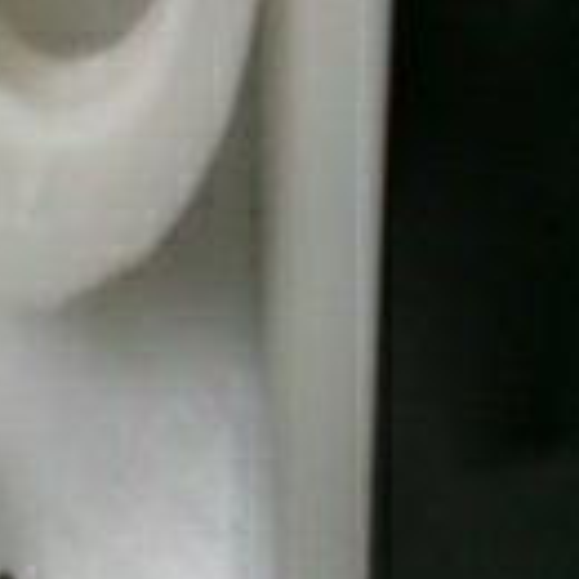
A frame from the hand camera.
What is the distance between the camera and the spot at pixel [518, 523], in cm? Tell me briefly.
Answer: The depth is 10.3 cm.
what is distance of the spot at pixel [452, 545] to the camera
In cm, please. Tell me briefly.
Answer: The camera is 10.2 cm from the spot at pixel [452, 545].
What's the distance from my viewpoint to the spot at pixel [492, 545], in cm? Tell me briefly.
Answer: About 10.3 cm.
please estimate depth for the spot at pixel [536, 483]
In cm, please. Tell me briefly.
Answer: 10.2 cm, roughly.
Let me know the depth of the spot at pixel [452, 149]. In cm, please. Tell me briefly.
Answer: The camera is 8.9 cm from the spot at pixel [452, 149].
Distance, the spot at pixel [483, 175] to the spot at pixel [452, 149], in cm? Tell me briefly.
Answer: Looks like 0.5 cm.
